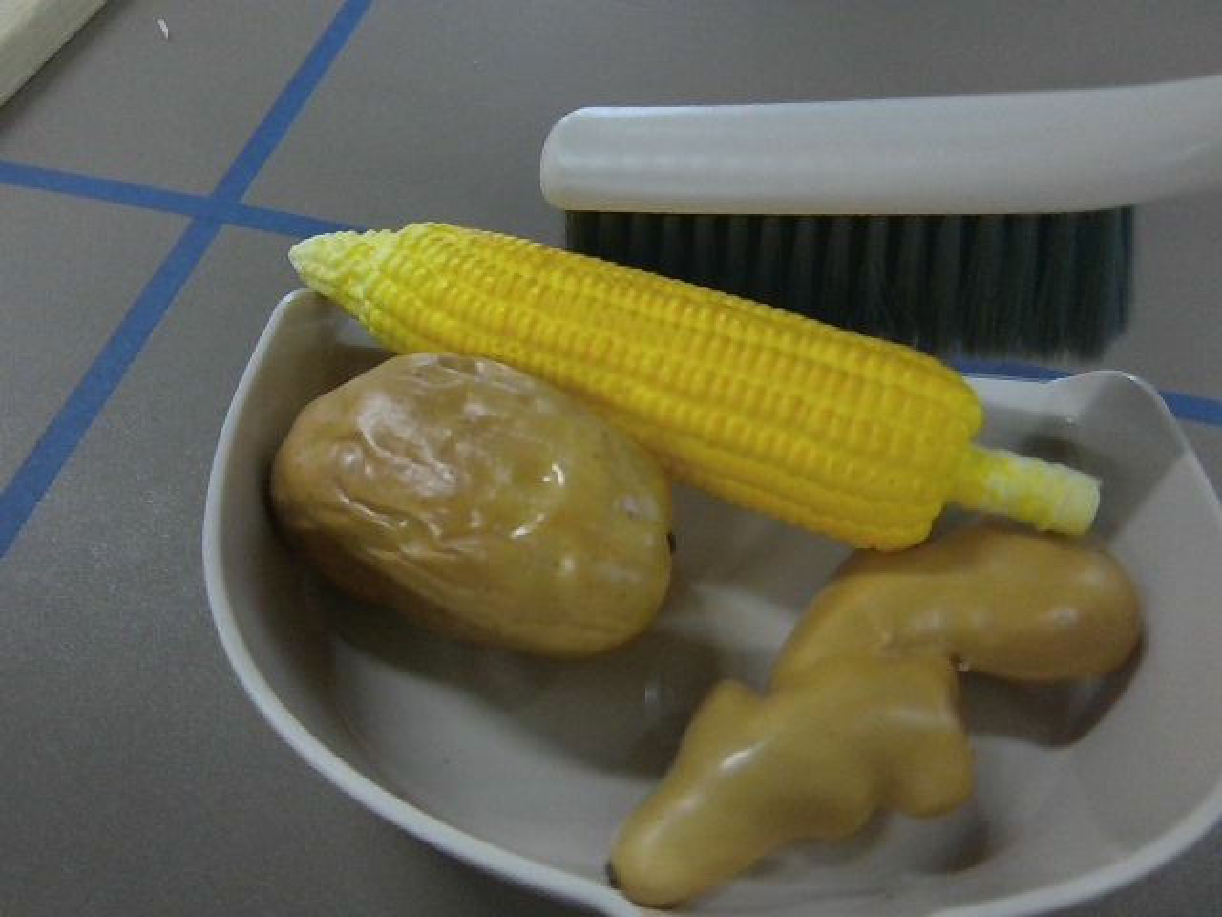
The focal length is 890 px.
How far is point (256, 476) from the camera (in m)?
0.20
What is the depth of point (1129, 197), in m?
0.18
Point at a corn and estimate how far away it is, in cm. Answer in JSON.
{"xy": [669, 373], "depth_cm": 18.9}
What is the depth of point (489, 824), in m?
0.19
